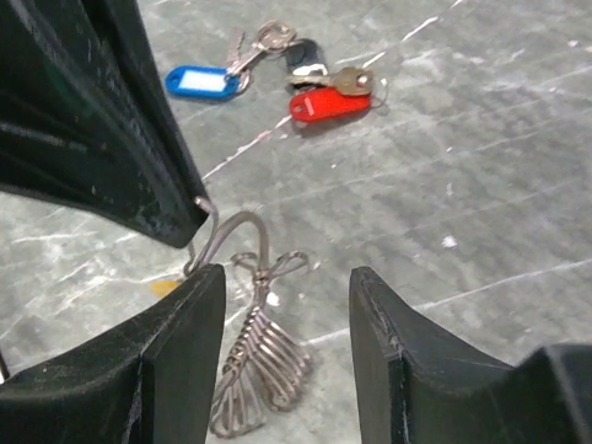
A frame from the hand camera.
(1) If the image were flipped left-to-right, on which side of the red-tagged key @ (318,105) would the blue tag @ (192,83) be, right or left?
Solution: right
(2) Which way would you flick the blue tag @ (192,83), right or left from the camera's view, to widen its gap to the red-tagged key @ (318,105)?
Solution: left
